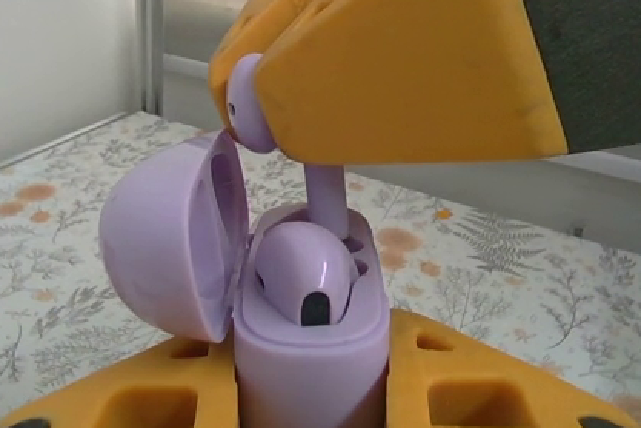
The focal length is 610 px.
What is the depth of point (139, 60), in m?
0.950
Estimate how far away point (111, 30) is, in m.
0.908
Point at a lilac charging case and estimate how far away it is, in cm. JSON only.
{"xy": [303, 387], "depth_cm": 6.9}
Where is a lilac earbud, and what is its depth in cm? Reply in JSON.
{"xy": [249, 103], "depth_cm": 9.0}
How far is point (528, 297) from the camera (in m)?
0.570
